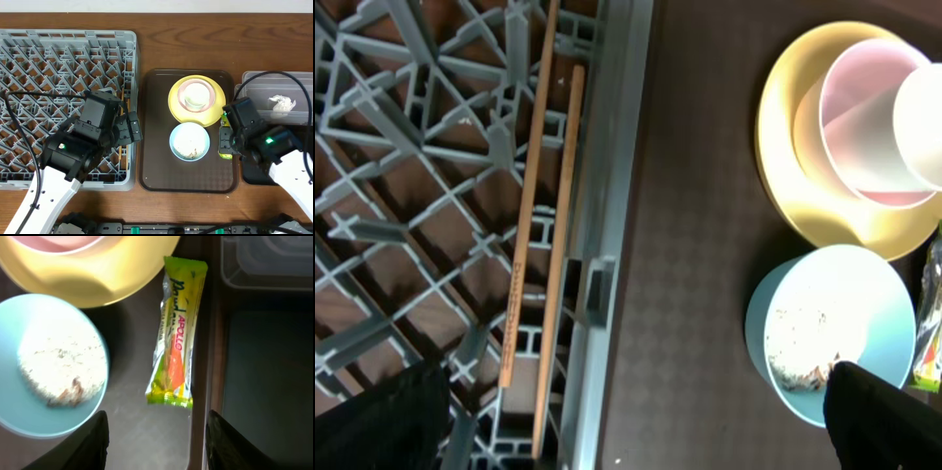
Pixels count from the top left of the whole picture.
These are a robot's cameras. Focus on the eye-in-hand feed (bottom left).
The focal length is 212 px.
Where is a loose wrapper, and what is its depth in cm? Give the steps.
Pixel: (175, 333)
Edges: (168, 404), (184, 259)
Size in the image = sqrt((184 - 168)^2 + (404 - 259)^2) = 146 px
Actual size ≈ 12.8 cm
Depth = focal length * actual size / size in the image = 212 * 12.8 / 146 = 18.6 cm
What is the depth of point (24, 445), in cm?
23.0
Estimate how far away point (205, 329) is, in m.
0.20
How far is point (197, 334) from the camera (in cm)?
19.9
